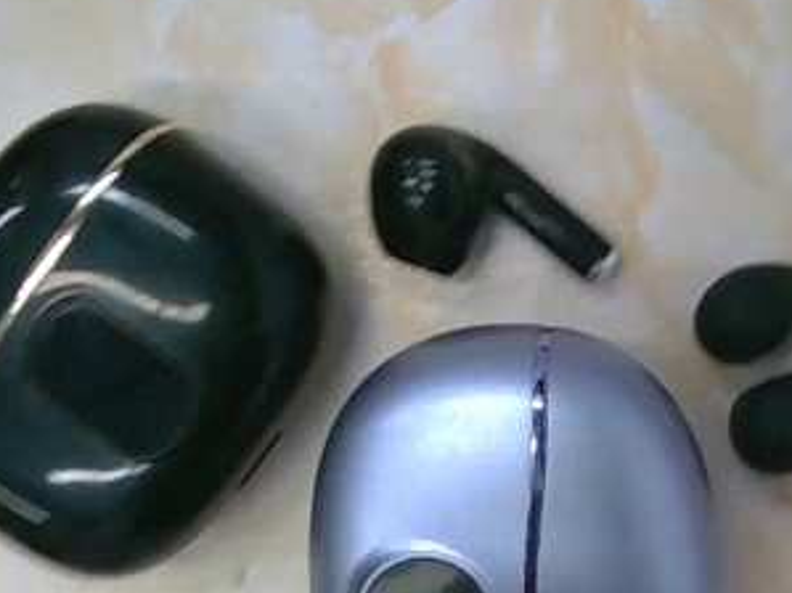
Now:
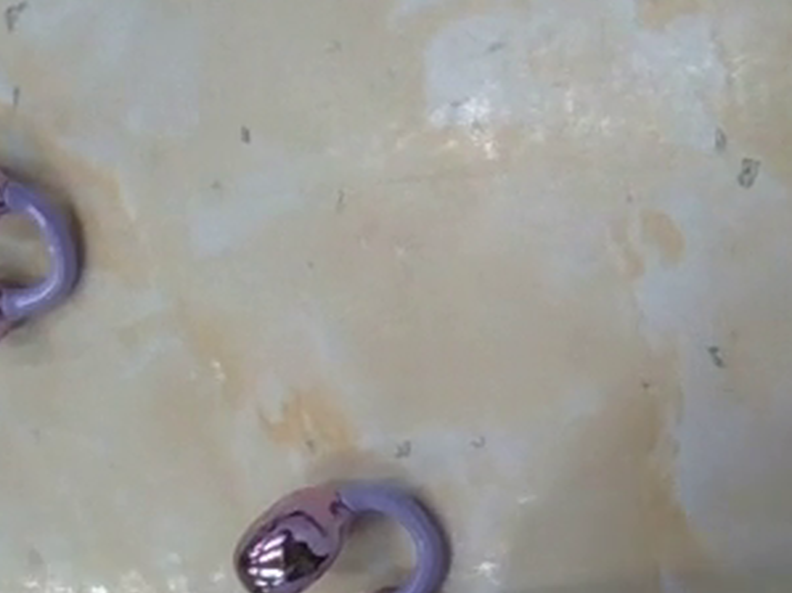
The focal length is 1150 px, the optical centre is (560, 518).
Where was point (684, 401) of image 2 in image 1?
out of view
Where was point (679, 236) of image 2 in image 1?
out of view
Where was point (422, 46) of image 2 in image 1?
out of view
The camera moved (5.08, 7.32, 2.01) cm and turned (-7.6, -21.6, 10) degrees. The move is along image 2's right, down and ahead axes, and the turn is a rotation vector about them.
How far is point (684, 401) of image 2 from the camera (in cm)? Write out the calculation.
Match in image 1: out of view, so can't triangulate
Estimated depth ≈ 14.7 cm
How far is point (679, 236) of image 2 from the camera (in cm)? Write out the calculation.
Match in image 1: out of view, so can't triangulate
Estimated depth ≈ 14.1 cm
